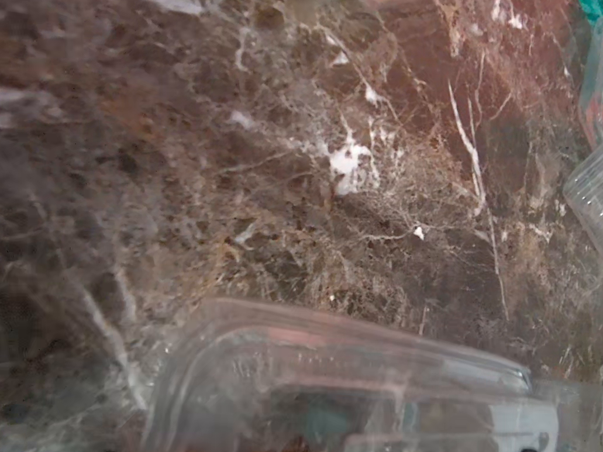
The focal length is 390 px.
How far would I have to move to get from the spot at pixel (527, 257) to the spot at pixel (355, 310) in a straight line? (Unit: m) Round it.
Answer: 0.19 m.
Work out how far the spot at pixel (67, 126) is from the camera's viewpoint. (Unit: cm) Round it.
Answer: 12 cm.
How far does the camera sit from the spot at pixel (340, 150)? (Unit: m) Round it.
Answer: 0.18 m.
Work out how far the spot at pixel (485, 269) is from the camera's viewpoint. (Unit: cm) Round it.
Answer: 26 cm.
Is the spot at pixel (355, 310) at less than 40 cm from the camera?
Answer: Yes.
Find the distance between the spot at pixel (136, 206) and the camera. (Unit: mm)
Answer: 129 mm.
